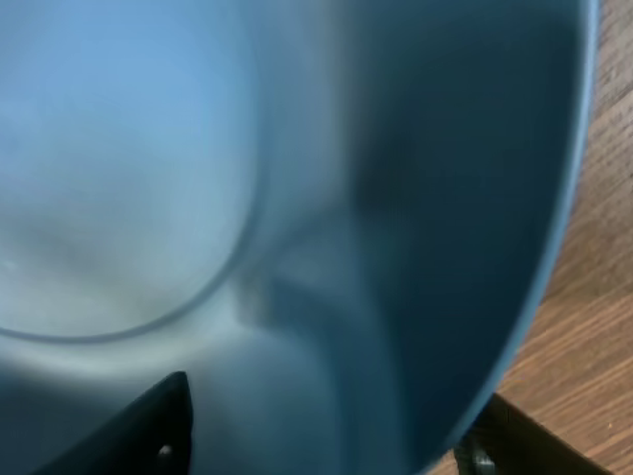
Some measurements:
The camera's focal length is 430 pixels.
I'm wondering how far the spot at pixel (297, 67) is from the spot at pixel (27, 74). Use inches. 2 in
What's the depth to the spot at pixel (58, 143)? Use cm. 10 cm
